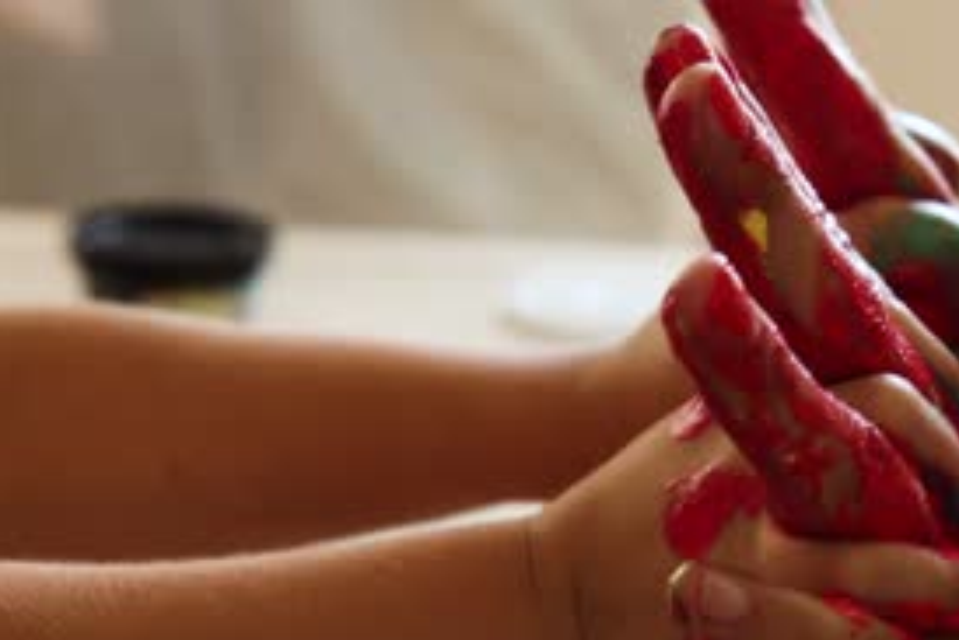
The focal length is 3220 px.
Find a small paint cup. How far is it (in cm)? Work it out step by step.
Position in the image: (173, 257)
Edges: (71, 246), (260, 264)
Span in pixels = √((260 - 71)² + (264 - 246)²) = 190 px
Actual span ≈ 6.8 cm
Distance = focal length × actual span / span in pixels = 3220 × 6.8 / 190 = 115.2 cm
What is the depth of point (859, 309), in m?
0.678
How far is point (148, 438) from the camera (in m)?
0.854
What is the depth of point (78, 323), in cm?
87.2
